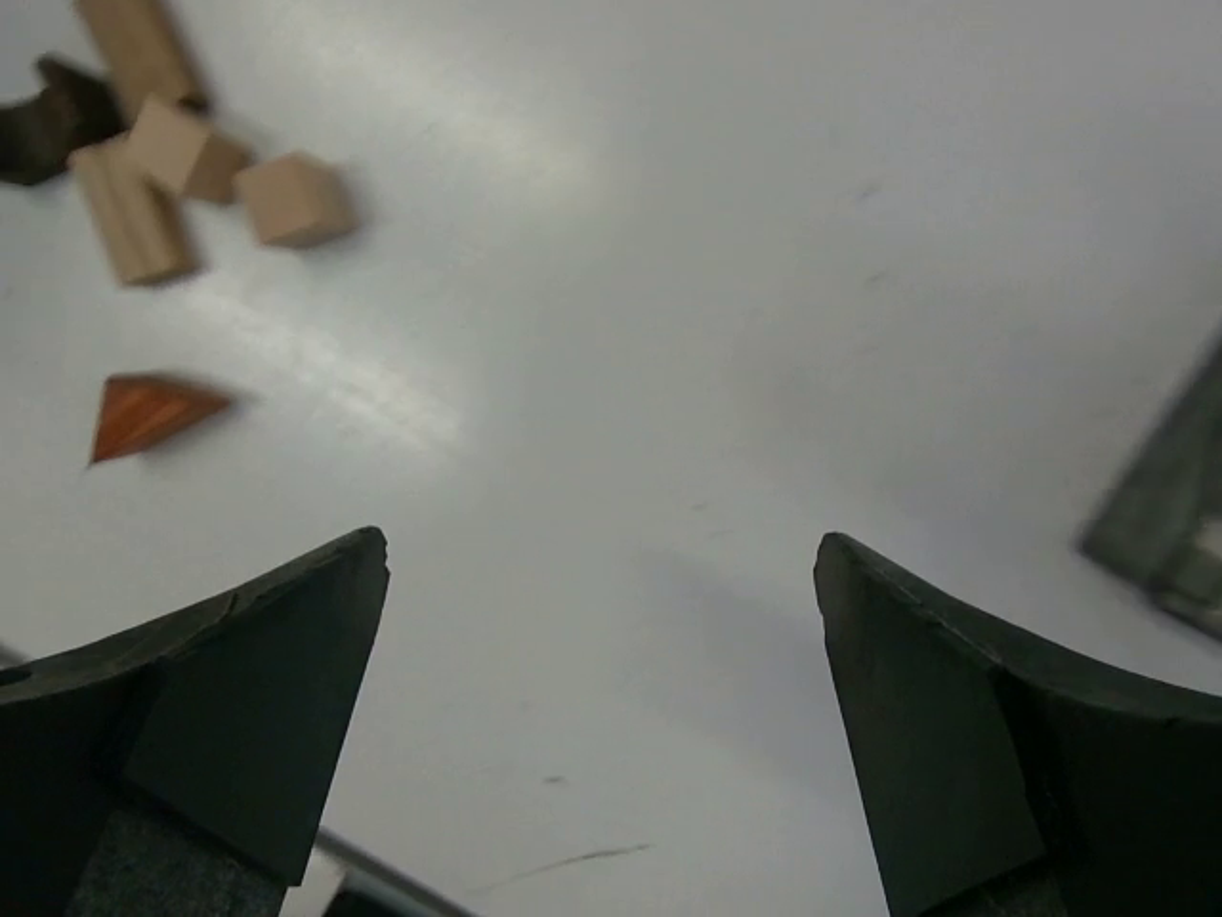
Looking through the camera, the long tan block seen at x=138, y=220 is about 32.2 cm away.
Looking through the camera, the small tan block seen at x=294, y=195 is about 30.0 cm away.
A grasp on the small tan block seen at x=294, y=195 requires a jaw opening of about 4.2 cm.
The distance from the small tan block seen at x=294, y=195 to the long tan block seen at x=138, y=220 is 8.1 cm.
